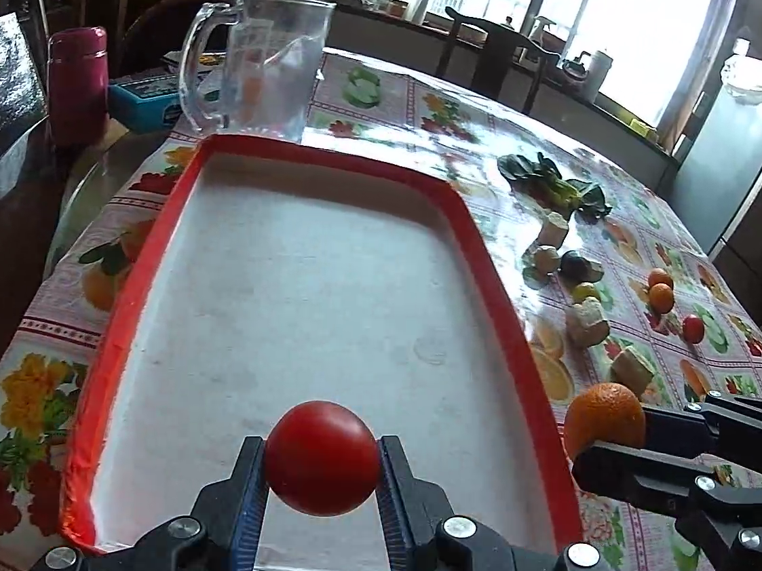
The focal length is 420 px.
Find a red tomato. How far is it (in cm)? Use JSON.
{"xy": [324, 466], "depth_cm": 10.2}
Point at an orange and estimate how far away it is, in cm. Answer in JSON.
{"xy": [606, 411], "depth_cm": 11.8}
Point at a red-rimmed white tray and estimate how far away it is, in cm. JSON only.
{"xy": [293, 273], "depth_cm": 24.8}
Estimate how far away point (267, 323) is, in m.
0.218
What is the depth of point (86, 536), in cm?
11.4
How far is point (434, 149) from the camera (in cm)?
43.2
